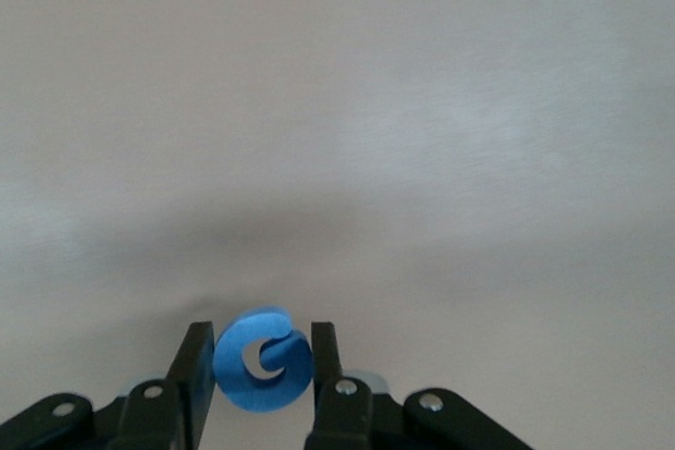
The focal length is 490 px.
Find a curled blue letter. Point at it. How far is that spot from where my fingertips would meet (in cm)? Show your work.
Where the fingertips would meet: pixel (261, 346), depth ≈ 16.4 cm
Curled blue letter: pixel (286, 349), depth ≈ 15.6 cm
Ahead = object depth - fingertip depth = 15.6 - 16.4 = -0.8 cm
Right of the fingertips ≈ 0.8 cm
Down from the fingertips ≈ -0.2 cm
Straight-line distance = sqrt(ahead^2 + right^2 + down^2) = sqrt((-0.8)^2 + 0.8^2 + (-0.2)^2) = 1.1 cm
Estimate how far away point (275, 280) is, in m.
0.25
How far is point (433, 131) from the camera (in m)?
0.24
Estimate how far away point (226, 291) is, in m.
0.26
